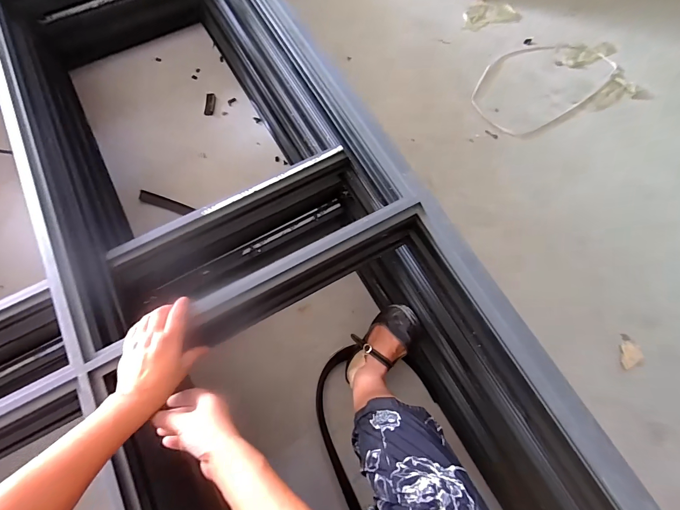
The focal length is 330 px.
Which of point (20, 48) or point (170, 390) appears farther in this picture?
point (20, 48)

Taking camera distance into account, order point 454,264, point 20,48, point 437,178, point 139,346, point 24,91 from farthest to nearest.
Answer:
point 437,178 > point 20,48 > point 24,91 > point 454,264 > point 139,346

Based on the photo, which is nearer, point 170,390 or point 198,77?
point 170,390

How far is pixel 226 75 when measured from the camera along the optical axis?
1.155 meters

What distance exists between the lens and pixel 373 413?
52.3 cm

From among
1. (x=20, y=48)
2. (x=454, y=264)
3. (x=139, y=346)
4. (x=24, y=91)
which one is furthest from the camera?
(x=20, y=48)

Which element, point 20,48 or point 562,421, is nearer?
point 562,421

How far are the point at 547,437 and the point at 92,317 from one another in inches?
28.45

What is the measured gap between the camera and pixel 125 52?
1.218 metres

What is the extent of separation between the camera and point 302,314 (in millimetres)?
892

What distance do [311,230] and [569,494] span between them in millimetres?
675

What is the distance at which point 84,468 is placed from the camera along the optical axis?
1.090 ft

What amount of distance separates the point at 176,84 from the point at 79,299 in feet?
2.973

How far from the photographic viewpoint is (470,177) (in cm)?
105.1

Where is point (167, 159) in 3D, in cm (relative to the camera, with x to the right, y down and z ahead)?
(-53.9, -29.8, 103.9)

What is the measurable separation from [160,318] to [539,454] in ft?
2.065

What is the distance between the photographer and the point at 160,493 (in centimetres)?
47.2

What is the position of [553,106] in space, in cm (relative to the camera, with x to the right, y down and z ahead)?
(73.8, -51.2, 114.8)

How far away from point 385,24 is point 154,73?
33.51 inches

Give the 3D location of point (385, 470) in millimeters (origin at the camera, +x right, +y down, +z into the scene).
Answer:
(59, 278, 428)

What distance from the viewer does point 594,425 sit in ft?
1.446

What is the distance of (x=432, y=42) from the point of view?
47.99 inches

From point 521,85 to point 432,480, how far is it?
4.212ft
